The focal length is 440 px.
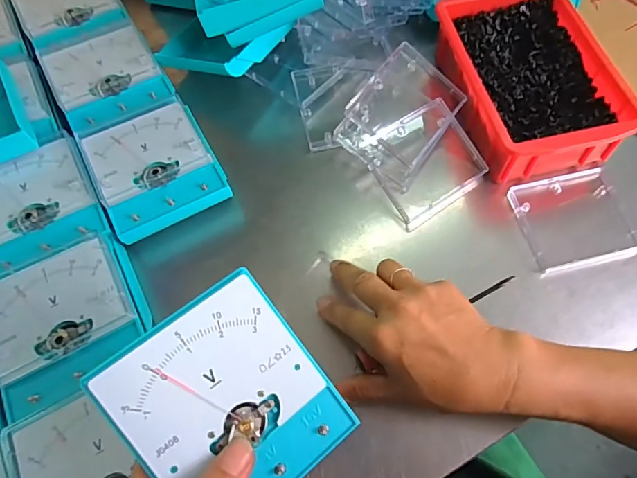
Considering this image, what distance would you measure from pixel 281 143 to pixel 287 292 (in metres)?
0.162

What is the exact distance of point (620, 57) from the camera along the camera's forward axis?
0.445m

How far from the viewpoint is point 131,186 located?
39.2cm

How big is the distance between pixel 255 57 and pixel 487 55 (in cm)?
23.4

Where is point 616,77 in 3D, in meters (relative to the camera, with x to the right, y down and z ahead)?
(0.271, -0.147, 0.372)

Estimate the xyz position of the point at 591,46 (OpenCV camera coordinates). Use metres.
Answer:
(0.261, -0.185, 0.394)

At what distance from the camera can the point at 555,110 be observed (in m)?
0.396

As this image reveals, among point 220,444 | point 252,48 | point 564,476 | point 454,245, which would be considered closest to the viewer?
point 220,444

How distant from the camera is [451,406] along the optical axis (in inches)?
10.58

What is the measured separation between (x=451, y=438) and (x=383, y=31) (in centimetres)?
41.6

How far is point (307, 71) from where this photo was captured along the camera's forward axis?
477mm

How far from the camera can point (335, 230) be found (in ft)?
1.315

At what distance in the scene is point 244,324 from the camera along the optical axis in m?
0.246

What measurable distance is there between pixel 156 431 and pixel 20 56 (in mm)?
421

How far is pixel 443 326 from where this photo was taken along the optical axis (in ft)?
0.913

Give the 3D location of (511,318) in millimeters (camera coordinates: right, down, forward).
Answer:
(161, 66, 350)

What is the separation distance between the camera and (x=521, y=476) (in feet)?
1.554

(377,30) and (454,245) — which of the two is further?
(377,30)

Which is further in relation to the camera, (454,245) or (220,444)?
(454,245)

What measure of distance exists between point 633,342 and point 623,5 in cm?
39.6

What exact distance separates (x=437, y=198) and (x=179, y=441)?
287mm

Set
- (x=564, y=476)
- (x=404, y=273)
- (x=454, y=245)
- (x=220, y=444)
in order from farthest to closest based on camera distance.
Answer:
(x=564, y=476)
(x=454, y=245)
(x=404, y=273)
(x=220, y=444)
